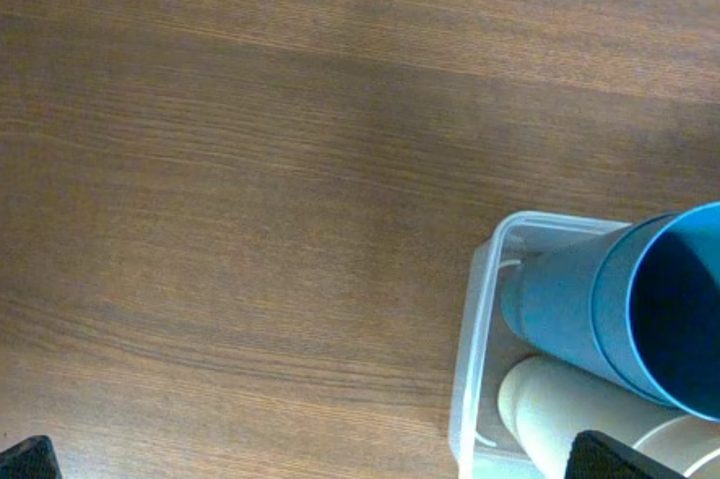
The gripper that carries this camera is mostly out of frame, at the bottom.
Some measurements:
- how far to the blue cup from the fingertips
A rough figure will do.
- 11 inches.
